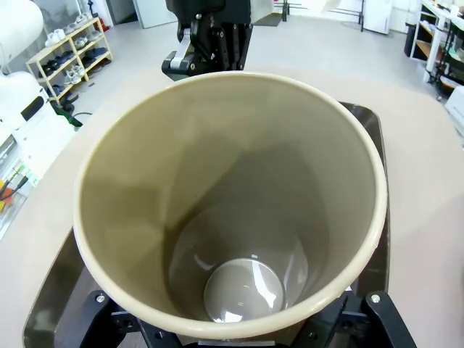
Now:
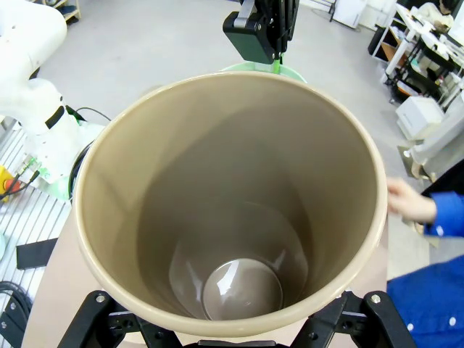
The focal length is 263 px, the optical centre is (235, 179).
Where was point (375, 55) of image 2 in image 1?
[413, 56]
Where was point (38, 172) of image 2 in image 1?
[26, 177]
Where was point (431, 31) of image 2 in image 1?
[458, 16]
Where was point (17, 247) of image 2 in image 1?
out of view
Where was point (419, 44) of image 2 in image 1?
[452, 30]
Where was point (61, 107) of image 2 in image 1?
[40, 98]
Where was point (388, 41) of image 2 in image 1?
[422, 38]
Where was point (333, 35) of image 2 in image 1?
[366, 43]
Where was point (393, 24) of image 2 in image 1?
[422, 18]
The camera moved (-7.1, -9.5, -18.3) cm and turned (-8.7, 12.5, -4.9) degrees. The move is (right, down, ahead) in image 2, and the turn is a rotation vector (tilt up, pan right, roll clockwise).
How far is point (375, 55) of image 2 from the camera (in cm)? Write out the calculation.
In image 1: (413, 56)
Lens distortion: too large to triangulate
Depth by eye: about 257.2 cm
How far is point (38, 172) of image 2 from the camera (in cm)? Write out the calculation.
In image 1: (26, 177)
Lens distortion: too large to triangulate
Depth by eye: about 52.8 cm
